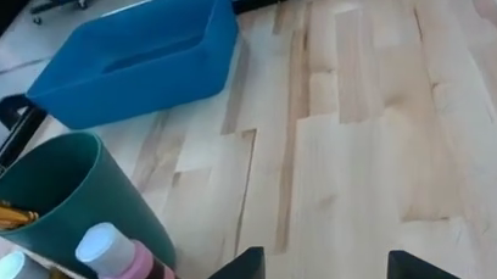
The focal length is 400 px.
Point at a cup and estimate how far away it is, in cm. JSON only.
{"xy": [88, 202], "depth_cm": 23.9}
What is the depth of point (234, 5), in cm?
59.6
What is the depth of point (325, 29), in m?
0.495
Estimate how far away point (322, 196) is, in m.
0.330
